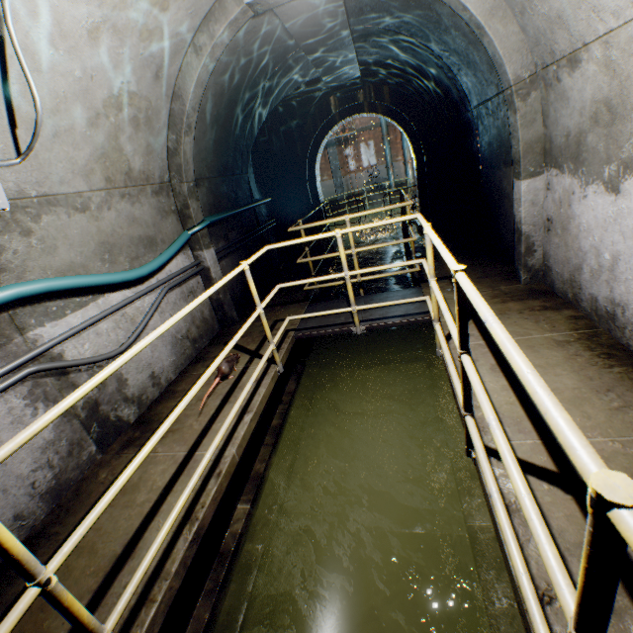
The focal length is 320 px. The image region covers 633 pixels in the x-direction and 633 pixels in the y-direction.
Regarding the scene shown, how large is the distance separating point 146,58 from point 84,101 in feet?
2.82

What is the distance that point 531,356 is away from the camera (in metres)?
2.77

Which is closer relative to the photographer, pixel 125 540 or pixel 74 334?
pixel 125 540

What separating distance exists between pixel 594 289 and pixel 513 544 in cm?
262

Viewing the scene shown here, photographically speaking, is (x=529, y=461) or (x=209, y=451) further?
(x=209, y=451)

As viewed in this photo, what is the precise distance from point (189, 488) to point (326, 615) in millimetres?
1414

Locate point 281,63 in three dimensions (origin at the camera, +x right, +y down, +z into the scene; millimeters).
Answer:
(-613, -4413, 5527)

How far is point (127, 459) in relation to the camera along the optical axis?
2.83 metres

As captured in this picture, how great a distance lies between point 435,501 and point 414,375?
6.19ft

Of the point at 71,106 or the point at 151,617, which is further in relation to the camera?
the point at 71,106

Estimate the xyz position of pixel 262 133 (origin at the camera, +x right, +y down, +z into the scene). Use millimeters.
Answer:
(-1446, -4923, 8492)

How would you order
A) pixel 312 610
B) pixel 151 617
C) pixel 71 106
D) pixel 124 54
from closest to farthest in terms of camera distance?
pixel 151 617, pixel 312 610, pixel 71 106, pixel 124 54

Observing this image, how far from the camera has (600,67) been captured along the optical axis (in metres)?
2.30

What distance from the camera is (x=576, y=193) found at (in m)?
2.95

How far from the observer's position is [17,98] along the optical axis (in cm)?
231

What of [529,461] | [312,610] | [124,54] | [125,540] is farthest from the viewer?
[124,54]

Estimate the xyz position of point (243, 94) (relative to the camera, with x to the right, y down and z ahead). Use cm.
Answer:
(-122, -373, 532)

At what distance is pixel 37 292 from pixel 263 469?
8.29 feet

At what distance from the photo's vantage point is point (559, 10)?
2.45 m

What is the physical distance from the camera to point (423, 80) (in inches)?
265

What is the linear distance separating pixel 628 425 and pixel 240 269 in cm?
312

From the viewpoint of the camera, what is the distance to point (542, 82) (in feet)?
10.1

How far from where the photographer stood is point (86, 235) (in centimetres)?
305
